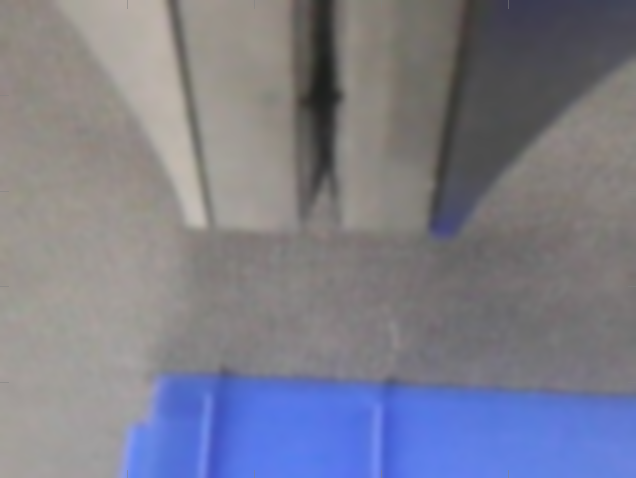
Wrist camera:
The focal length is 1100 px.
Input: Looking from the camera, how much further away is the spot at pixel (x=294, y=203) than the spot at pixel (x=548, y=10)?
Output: 34 mm.
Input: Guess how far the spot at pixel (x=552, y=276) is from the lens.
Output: 370 mm.
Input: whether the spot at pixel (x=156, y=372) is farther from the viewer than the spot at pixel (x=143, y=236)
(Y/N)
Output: Y.
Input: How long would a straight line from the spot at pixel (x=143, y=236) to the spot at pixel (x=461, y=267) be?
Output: 106 mm.
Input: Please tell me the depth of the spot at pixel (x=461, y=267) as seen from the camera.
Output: 368 mm.
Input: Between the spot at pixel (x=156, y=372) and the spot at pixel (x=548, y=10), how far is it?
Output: 381 mm.
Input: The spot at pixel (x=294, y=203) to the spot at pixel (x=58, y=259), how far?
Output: 280 mm.
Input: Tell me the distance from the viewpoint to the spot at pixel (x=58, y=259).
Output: 380 mm.
